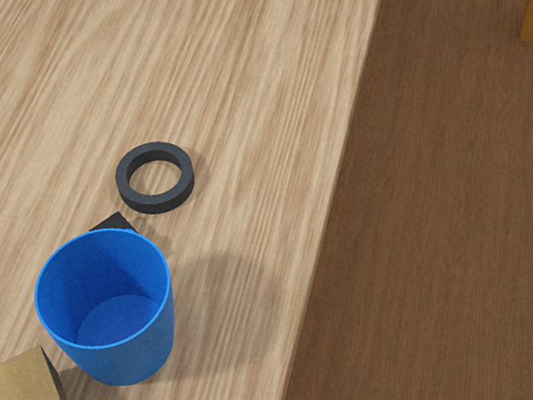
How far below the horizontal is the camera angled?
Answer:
approx. 55°
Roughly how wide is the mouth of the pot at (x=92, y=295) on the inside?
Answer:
approx. 143 mm
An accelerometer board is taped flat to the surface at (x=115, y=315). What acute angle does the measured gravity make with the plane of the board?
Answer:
approx. 90°
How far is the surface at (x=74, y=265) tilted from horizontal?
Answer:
approx. 85°
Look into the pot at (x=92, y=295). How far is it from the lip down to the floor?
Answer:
approx. 128 mm
